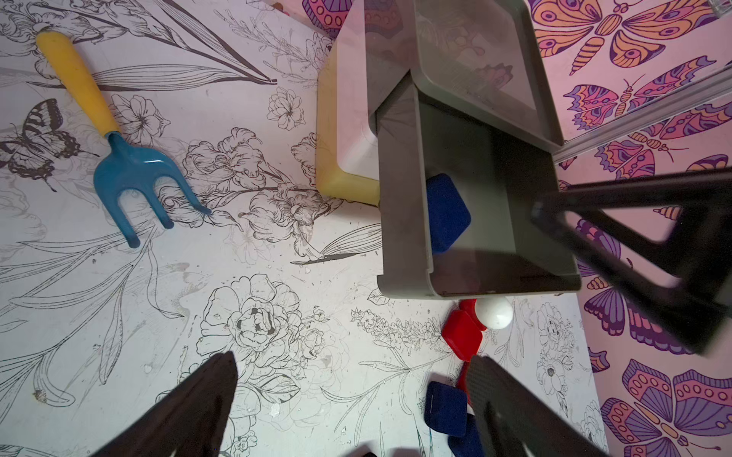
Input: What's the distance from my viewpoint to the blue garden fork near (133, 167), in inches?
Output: 10.3 inches or so.
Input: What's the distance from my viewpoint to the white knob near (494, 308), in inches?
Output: 8.4 inches or so.
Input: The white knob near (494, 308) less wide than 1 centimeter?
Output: Nope
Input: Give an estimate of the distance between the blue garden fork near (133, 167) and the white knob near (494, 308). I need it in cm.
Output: That's roughly 36.6 centimeters.
